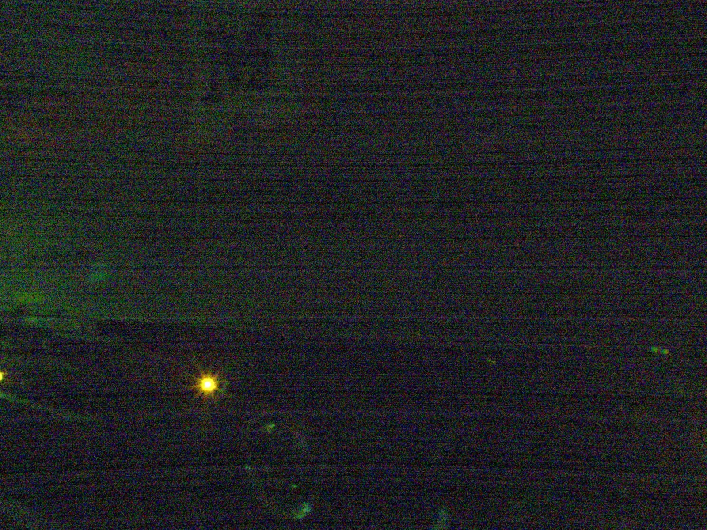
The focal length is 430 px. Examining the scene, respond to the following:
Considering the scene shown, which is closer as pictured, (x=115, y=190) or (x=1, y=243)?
(x=115, y=190)

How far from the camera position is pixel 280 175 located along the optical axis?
2.24m

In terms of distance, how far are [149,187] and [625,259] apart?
2555mm

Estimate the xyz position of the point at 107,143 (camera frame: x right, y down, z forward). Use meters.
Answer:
(-1.70, -0.80, 2.93)

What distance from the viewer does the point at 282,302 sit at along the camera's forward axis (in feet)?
7.17

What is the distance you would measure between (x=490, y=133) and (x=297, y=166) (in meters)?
0.92

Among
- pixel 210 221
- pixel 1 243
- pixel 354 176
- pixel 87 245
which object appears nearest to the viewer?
pixel 354 176

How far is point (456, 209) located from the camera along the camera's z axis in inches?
69.2

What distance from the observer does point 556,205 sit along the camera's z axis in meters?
1.62

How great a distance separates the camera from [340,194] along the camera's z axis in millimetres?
2060

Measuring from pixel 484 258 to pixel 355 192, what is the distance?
66 centimetres

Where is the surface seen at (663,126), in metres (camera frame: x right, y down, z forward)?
(1.01, -0.44, 1.47)

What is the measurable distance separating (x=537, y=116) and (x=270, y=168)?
4.15 feet

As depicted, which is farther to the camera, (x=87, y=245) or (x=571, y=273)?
(x=87, y=245)

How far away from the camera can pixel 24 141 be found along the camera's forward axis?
3.53 meters

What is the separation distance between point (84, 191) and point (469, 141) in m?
2.75

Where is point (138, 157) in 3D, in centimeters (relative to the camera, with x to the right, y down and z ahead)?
(-140, -68, 277)

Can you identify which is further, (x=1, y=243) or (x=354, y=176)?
(x=1, y=243)

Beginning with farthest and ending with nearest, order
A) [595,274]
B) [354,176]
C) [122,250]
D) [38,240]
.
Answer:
[38,240], [122,250], [354,176], [595,274]

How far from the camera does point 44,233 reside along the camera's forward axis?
3309 millimetres

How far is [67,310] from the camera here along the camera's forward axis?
3.26 metres

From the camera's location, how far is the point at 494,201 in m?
1.71

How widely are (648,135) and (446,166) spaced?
66cm
